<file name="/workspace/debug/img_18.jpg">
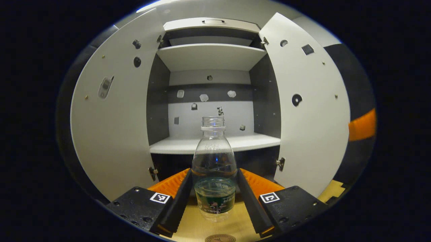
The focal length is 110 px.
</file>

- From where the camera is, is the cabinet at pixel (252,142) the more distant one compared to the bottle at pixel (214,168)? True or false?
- True.
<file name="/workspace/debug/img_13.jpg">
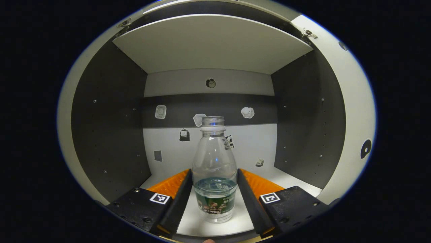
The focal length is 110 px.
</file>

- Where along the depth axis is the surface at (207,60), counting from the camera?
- 11.2 inches.
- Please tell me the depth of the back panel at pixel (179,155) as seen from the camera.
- 12.9 inches.
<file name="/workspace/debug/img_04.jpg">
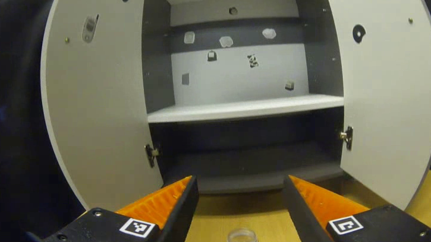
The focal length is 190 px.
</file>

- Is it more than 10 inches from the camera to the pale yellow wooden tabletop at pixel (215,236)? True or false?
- True.
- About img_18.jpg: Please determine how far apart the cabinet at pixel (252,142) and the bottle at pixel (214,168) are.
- 11.4 inches.
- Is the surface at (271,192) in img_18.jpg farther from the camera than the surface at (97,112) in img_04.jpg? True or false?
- False.
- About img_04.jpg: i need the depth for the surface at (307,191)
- 4.6 inches.
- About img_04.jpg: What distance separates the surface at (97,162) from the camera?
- 9.4 inches.
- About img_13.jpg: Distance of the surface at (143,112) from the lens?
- 12.0 inches.
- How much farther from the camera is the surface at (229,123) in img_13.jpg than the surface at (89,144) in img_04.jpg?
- 4.7 inches.
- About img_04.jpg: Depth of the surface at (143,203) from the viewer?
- 4.2 inches.
